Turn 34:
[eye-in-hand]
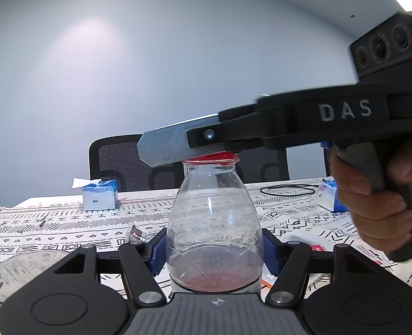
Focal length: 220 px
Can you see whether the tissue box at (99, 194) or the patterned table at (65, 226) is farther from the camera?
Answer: tissue box
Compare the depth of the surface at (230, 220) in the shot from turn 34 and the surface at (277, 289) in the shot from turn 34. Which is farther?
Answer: surface at (230, 220) in the shot from turn 34
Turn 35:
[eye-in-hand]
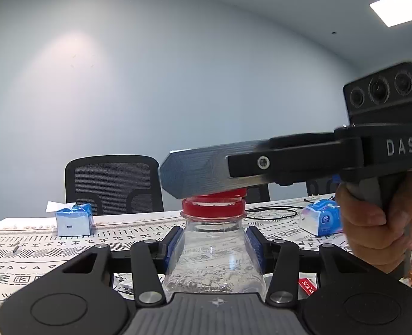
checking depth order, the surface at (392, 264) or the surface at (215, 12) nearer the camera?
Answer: surface at (392, 264)
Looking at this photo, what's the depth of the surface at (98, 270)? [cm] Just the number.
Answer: 7.2
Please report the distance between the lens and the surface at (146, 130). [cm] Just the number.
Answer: 165.6
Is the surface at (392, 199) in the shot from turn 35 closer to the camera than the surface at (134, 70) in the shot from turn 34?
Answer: Yes
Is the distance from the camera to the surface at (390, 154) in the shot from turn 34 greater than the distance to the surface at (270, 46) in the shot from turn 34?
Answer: No
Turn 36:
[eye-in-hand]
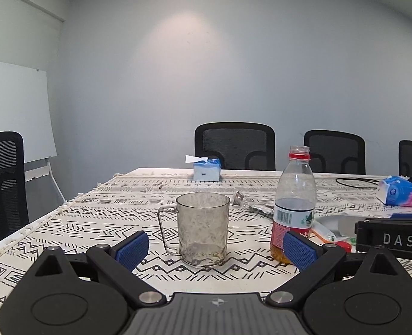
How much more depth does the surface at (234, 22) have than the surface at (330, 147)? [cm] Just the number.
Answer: 46.3
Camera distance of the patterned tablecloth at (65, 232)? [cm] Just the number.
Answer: 38.7
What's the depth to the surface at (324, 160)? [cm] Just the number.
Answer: 127.8
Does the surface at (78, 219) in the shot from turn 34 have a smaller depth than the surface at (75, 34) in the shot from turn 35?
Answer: Yes
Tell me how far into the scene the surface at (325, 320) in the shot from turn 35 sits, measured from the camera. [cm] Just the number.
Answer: 4.6
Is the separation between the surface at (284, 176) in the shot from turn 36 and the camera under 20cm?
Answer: No
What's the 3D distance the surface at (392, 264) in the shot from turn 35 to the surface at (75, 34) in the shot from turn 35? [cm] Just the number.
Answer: 216.8
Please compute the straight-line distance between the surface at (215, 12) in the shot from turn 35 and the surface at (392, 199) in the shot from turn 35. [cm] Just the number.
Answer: 242.9
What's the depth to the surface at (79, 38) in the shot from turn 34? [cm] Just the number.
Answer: 141.6
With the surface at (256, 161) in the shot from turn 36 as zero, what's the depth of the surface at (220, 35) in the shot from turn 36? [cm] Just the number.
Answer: 53.8
